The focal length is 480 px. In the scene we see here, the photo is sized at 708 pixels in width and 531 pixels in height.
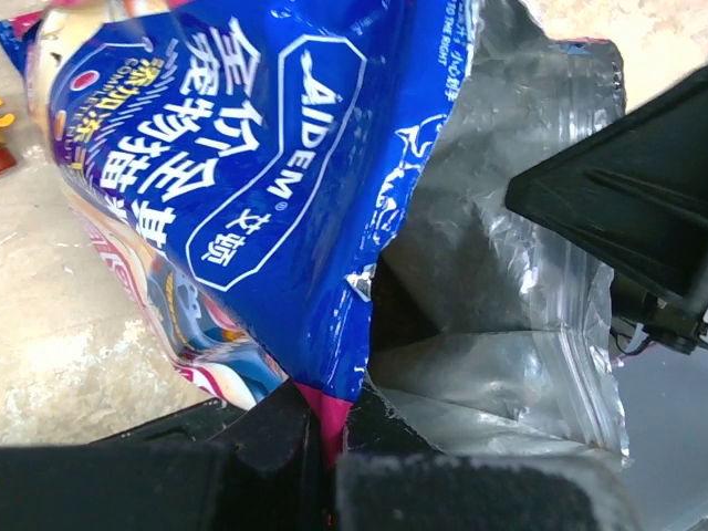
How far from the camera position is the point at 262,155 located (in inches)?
5.60

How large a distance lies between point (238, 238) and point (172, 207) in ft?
0.09

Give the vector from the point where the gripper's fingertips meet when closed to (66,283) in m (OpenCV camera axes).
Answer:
(-0.211, -0.012, 0.210)

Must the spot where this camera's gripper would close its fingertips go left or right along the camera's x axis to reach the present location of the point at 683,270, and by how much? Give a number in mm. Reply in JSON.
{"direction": "right", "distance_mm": 101}

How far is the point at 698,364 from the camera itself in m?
0.70

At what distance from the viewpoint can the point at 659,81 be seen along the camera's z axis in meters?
0.55

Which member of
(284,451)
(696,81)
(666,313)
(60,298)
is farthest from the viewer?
(666,313)

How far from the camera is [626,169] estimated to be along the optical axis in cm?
14.4

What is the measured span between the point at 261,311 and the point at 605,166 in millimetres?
115

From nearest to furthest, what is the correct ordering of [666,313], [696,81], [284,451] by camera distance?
[284,451] < [696,81] < [666,313]

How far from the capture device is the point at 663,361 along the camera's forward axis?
660 millimetres

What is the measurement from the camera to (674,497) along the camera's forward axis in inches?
29.63

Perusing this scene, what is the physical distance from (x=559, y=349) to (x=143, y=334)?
325 millimetres

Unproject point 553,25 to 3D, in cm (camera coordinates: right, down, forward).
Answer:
(20.1, -24.1, 47.3)

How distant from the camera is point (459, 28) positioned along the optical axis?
0.11 meters

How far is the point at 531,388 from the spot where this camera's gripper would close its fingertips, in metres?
0.08

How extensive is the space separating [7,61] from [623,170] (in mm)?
372

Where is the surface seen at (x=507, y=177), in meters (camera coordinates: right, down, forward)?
(0.063, -0.036, 0.194)

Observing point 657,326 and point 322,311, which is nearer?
point 322,311

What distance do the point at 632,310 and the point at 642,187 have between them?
18.23 inches

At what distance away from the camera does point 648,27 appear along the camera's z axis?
521mm

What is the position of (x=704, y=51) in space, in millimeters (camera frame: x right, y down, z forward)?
(423, -259, 563)

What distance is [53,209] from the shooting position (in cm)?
34.4

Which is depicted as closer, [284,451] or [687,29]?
[284,451]

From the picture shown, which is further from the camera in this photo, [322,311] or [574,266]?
[574,266]

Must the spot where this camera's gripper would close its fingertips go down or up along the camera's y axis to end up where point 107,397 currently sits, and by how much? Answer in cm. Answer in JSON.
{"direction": "down", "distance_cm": 8.2}

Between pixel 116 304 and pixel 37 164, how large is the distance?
0.12m
